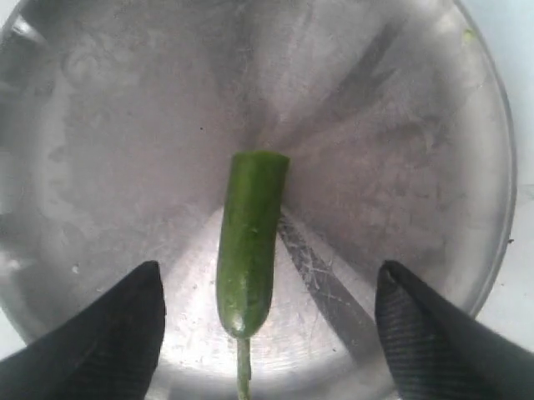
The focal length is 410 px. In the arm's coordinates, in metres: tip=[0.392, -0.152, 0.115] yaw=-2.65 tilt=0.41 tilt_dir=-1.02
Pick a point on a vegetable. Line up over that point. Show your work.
Vegetable: at (245, 266)
Spot straight below the gripper: (272, 258)
Gap right in the picture ~ -0.012 m
Gap up in the picture ~ -0.003 m
Picture right, in the arm's axes = (cos(yaw), sin(yaw)) = (cos(-2.65), sin(-2.65)) = (-0.882, -0.472)
Picture up, in the arm's axes = (-sin(yaw), cos(yaw)) = (0.472, -0.882)
Move = gap right * picture right + gap up * picture up = -0.012 * (-0.882, -0.472) + (-0.003) * (0.472, -0.882) = (0.009, 0.008) m
New position = tip + move = (0.392, -0.152) + (0.009, 0.008) = (0.401, -0.144) m
Distance to move = sqrt(0.009**2 + 0.008**2) = 0.012 m
Lined up before the move (within 0.02 m)? 0.012 < 0.02, so yes
